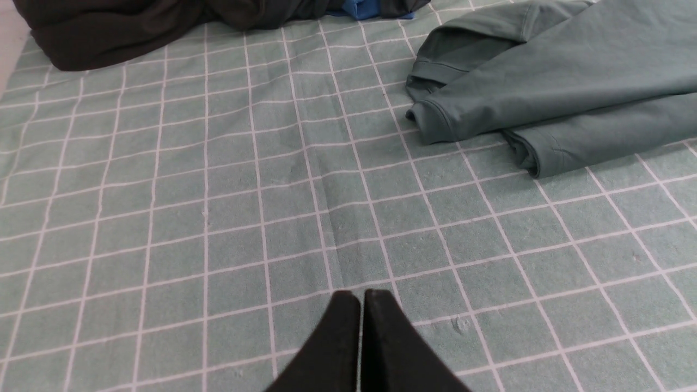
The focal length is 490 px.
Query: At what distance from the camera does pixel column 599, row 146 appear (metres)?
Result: Somewhere near 0.420 metres.
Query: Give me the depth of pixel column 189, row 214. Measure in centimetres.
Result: 43.3 centimetres from the camera.
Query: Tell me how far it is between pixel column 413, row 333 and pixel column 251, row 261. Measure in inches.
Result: Close to 12.5 inches.
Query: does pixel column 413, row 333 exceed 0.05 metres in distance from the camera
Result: yep
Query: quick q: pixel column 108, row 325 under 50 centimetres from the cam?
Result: yep
